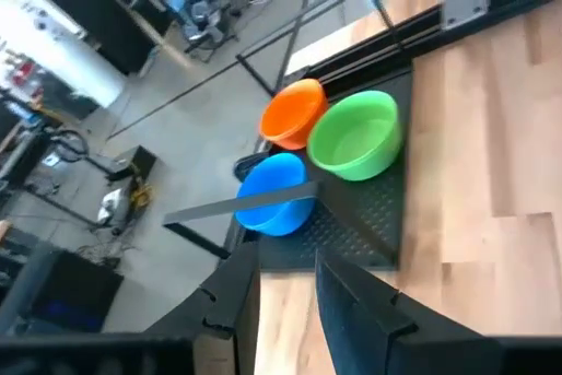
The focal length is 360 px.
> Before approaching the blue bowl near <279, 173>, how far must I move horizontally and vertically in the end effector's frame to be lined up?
2.2 cm to the right / 8.9 cm down
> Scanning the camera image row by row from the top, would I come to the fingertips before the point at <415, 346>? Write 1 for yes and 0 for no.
1
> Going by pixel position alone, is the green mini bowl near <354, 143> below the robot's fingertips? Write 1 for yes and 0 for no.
0
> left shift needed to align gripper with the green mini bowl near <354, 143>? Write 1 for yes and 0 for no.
0
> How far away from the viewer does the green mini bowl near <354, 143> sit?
49.2 cm
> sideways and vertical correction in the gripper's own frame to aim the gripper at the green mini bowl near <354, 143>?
12.5 cm to the right / 3.9 cm down
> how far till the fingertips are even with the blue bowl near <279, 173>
41.8 cm
